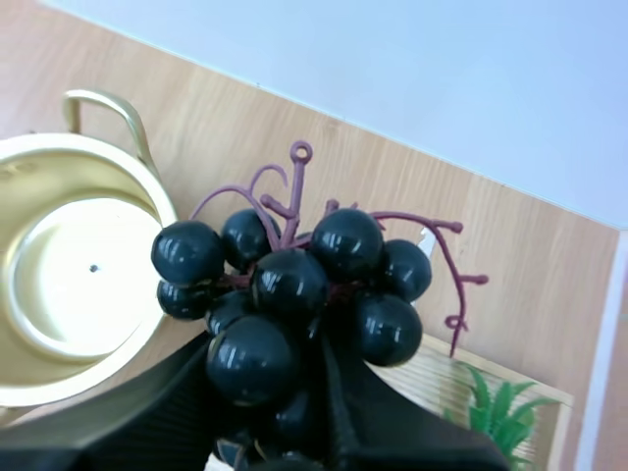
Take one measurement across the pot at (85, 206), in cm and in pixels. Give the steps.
True size: about 17.8 cm
Edges: (88, 90), (88, 389)
Size in pixels = 389 - 90 = 299 px
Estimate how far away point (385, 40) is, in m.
0.34
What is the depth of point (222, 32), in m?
0.35
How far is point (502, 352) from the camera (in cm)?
30.4
